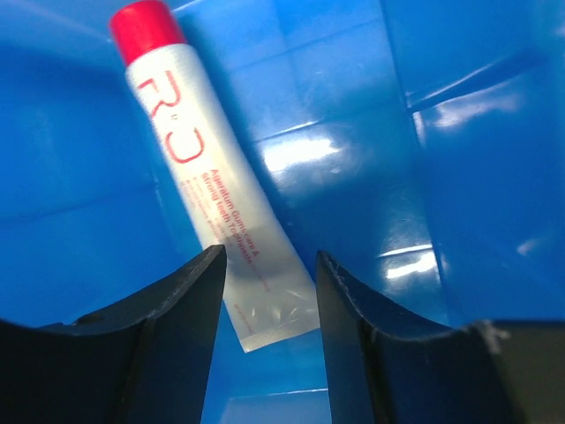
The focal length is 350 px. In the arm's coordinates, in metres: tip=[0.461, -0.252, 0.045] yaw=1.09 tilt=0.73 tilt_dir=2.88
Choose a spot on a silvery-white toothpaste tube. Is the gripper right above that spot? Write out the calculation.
Silvery-white toothpaste tube: pixel (269, 295)
Where the gripper would land: (269, 255)
Error right in the picture ≈ 0.001 m
Error up in the picture ≈ -0.017 m
Picture right, in the arm's axes = (cos(yaw), sin(yaw)) = (cos(1.09), sin(1.09)) = (0.462, 0.887)
Picture up, in the arm's axes = (-sin(yaw), cos(yaw)) = (-0.887, 0.462)
Move = error right × picture right + error up × picture up = 0.001 × (0.462, 0.887) + (-0.017) × (-0.887, 0.462) = (0.016, -0.007) m
Goal = tip + move = (0.461, -0.252) + (0.016, -0.007) = (0.477, -0.259) m
Length of the move = √(0.016² + (-0.007)²) = 0.017 m
Lined up (within 0.02 m)? 0.017 < 0.02, so yes
